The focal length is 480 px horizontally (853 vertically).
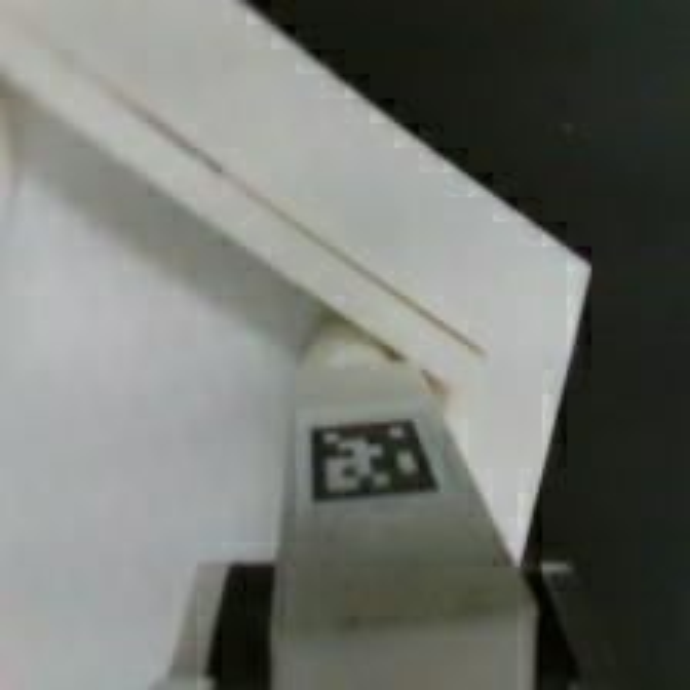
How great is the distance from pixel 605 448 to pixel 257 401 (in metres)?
0.108

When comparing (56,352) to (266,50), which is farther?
(56,352)

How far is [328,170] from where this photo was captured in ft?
0.368

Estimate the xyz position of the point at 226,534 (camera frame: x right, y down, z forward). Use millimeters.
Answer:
(-37, 33, 147)

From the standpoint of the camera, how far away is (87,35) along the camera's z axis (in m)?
0.106

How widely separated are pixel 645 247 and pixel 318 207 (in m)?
0.103

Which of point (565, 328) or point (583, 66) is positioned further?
point (583, 66)

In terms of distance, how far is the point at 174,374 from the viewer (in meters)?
0.141

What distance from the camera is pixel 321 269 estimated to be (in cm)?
11.4

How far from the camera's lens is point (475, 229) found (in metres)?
0.116

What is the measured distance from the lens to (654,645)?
0.162 metres

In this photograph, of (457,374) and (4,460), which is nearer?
(457,374)

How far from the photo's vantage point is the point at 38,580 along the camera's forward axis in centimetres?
14.5

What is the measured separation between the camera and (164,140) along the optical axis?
109mm

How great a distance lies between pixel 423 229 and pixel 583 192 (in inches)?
2.39

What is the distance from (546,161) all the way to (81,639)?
160mm

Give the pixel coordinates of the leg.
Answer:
[377, 463]

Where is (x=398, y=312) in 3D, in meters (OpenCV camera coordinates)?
(0.012, -0.004, 0.117)

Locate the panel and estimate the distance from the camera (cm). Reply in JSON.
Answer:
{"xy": [186, 309], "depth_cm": 13.9}
